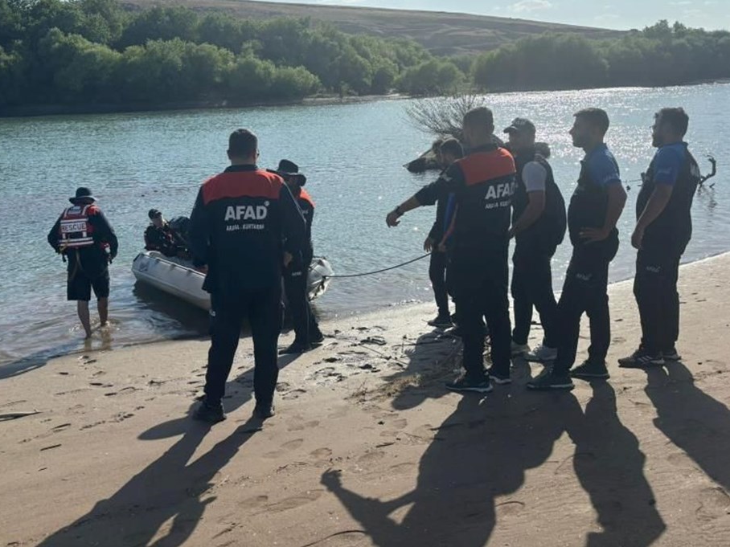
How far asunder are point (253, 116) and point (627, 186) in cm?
4610

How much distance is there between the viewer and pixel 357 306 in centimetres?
1168

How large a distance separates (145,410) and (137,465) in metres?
1.32

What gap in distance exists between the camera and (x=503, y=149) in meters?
6.19

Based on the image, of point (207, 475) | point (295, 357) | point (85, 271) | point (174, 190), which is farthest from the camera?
point (174, 190)

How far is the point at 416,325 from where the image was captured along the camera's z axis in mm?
9241

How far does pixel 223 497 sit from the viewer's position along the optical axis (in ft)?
14.9

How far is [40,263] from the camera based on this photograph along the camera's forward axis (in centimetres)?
1543

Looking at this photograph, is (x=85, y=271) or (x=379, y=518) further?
(x=85, y=271)

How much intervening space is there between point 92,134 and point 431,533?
49339mm

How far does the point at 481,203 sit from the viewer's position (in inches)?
236

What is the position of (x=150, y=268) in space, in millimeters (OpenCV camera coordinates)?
(-2983, -67, 12455)

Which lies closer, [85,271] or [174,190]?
[85,271]

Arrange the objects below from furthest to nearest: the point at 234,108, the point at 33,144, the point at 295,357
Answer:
the point at 234,108
the point at 33,144
the point at 295,357

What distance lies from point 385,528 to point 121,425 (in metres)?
2.57

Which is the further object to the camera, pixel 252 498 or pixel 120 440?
pixel 120 440

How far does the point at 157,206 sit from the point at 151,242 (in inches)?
430

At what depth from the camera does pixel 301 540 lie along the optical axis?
406cm

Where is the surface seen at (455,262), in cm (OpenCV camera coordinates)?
(61, -8, 614)

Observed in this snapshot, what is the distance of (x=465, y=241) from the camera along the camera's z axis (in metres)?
6.08

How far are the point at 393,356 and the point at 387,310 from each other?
350 centimetres

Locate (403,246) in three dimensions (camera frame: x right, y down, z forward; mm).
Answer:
(681, -489, 16156)

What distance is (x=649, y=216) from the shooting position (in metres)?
6.33
